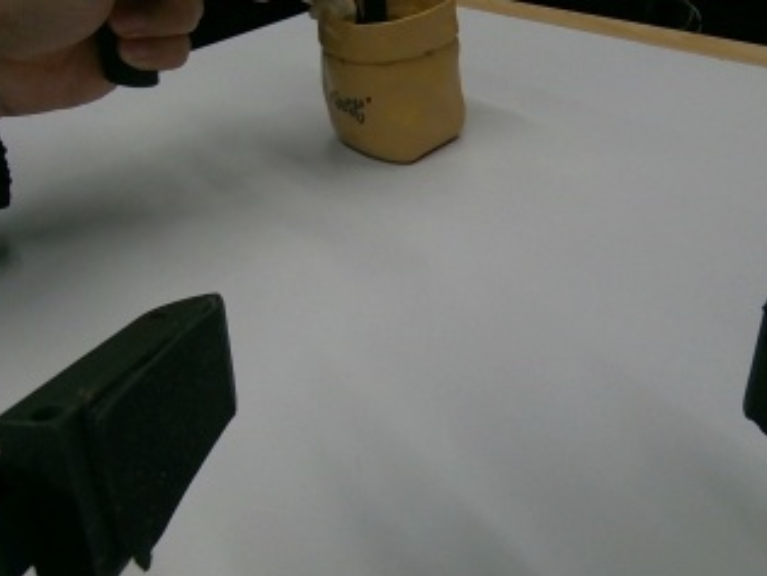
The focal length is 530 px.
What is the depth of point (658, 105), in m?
0.325
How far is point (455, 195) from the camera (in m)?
0.273
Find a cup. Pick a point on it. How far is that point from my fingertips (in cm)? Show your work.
Where the fingertips would meet: at (482, 322), depth ≈ 11.2 cm
Cup: at (396, 83), depth ≈ 27.1 cm
Ahead = object depth − fingertip depth = 27.1 − 11.2 = 15.9 cm
Right of the fingertips ≈ -3.1 cm
Down from the fingertips ≈ -11.3 cm
Distance = √(ahead² + right² + down²) = √(15.9² + (-3.1)² + (-11.3)²) = 19.8 cm
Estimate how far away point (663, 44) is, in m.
0.448
